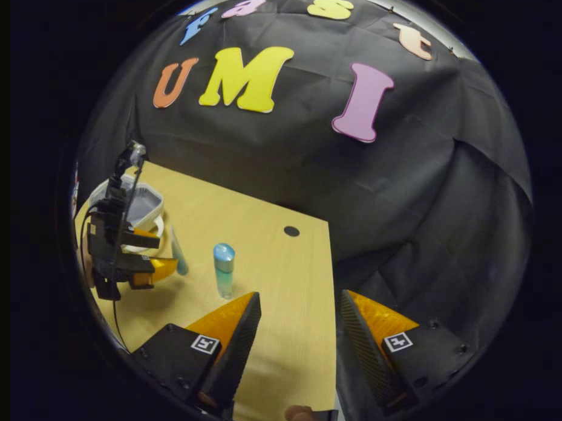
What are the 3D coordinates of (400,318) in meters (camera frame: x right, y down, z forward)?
(0.069, 0.069, 0.083)

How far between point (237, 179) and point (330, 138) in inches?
15.92

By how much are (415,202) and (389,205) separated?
0.426 ft

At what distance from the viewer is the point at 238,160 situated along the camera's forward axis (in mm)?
750

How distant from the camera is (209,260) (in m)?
0.481

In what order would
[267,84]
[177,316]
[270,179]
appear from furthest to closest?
[270,179] → [267,84] → [177,316]

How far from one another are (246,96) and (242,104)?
3.4 cm

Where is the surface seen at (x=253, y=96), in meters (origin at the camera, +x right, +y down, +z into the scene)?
(-0.105, -0.467, 0.606)

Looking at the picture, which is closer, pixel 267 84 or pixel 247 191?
pixel 267 84

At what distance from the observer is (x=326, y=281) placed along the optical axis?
52.7 centimetres

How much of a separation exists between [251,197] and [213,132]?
0.347 metres

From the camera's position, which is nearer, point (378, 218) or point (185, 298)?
point (185, 298)

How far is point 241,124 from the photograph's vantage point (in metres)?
0.668

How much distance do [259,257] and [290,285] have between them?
0.416 feet

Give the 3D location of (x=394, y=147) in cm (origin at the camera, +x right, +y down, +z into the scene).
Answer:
(42.2, -28.4, 63.6)

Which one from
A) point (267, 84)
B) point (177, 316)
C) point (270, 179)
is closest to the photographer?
point (177, 316)

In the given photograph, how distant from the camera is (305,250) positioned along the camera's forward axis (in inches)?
24.67

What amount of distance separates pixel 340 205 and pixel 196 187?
602 mm

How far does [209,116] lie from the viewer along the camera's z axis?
26.70 inches

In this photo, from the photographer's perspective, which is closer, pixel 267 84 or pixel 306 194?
pixel 267 84

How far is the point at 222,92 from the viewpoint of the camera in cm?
61.5

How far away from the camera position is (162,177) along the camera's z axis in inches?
30.01

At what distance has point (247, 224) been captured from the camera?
662 millimetres
